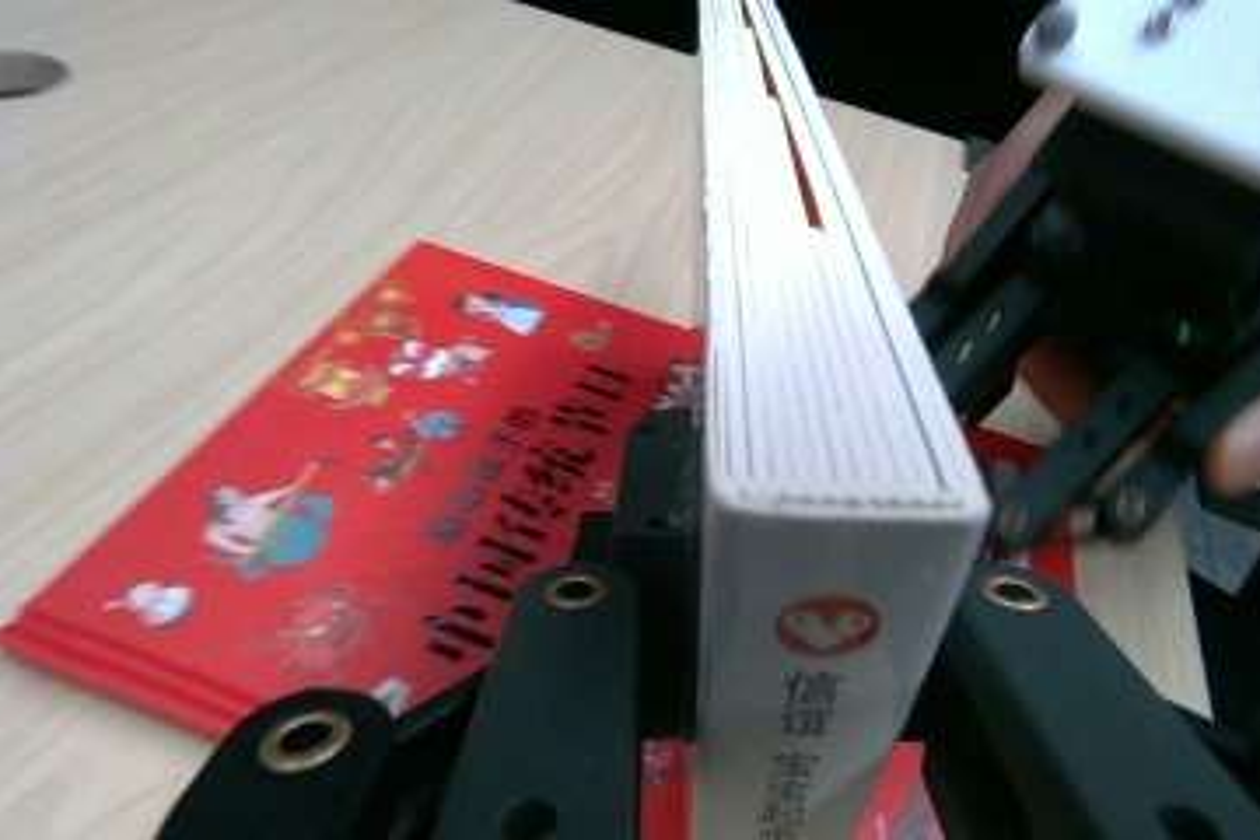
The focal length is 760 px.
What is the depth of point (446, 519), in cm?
20.2
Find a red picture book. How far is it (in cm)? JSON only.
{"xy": [320, 561], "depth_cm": 18.7}
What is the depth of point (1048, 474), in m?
0.162
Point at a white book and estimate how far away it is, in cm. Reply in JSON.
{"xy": [845, 495], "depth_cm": 4.8}
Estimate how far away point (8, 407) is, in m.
0.216
